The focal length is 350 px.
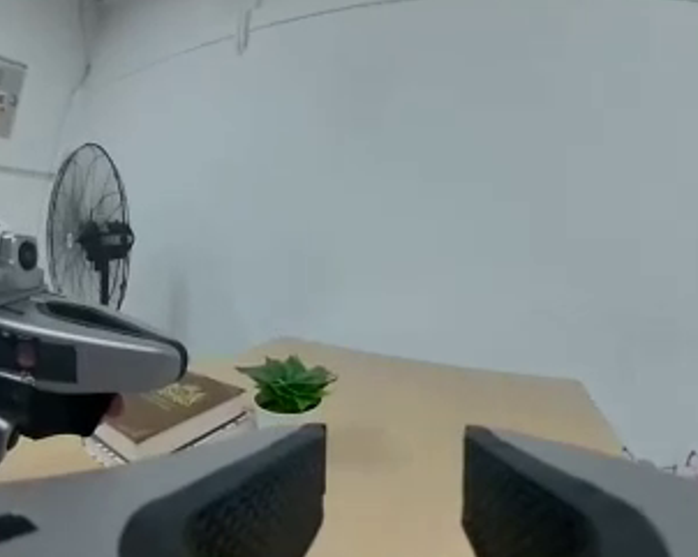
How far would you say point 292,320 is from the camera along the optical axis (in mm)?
1430

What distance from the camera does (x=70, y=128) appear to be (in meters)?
2.244

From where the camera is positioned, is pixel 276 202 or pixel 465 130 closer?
pixel 465 130

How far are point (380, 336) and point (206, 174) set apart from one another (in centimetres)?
112.8

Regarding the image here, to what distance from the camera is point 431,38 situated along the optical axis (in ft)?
3.728

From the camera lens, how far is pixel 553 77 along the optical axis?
96.6 centimetres

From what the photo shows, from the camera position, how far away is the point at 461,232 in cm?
112.9

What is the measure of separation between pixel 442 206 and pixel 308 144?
0.614m

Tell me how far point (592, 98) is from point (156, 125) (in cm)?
212.3

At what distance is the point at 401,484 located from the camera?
0.481m

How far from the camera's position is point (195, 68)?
164.5cm

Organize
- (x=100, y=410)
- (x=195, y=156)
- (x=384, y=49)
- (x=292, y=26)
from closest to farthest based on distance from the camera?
(x=100, y=410), (x=384, y=49), (x=292, y=26), (x=195, y=156)

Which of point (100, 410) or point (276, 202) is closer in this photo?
point (100, 410)

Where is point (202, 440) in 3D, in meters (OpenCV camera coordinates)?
(-0.234, 0.255, 0.515)

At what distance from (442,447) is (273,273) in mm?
1049

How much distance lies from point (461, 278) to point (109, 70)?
8.904 ft

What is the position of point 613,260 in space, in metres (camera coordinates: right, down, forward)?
(0.837, -0.050, 0.926)

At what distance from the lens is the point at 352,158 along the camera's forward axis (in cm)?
128.6

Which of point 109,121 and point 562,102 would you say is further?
point 109,121

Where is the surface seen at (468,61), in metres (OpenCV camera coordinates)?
(0.421, -0.792, 1.085)

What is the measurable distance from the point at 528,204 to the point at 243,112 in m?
1.296

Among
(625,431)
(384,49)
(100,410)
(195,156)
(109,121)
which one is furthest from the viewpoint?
(109,121)

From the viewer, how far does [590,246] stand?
95.5cm
